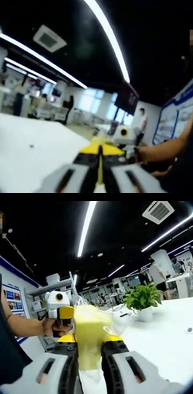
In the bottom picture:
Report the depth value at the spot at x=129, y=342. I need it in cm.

46.8

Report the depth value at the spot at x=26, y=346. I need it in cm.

119.6

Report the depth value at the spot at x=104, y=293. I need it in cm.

616.1

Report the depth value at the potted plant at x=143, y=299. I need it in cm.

56.0

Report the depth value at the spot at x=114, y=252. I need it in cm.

340.3

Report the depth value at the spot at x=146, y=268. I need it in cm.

504.4

